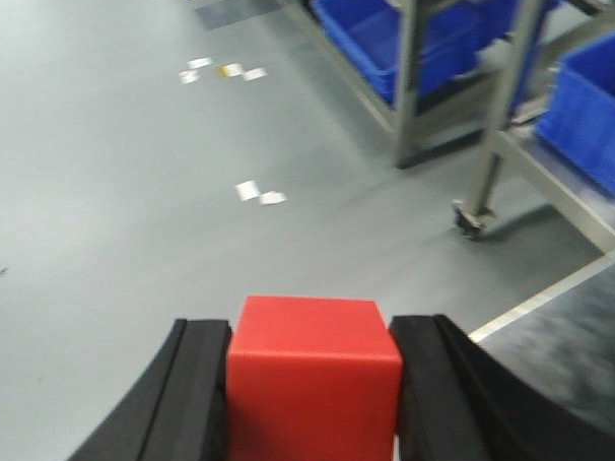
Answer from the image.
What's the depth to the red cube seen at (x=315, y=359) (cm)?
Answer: 9.8 cm
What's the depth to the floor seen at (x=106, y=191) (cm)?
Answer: 139.8 cm
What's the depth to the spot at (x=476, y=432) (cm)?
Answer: 8.4 cm
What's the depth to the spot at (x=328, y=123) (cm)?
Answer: 153.0 cm
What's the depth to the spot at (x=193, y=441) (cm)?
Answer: 8.0 cm
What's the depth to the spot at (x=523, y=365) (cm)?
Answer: 41.7 cm
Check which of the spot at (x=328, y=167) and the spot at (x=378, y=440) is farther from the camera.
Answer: The spot at (x=328, y=167)
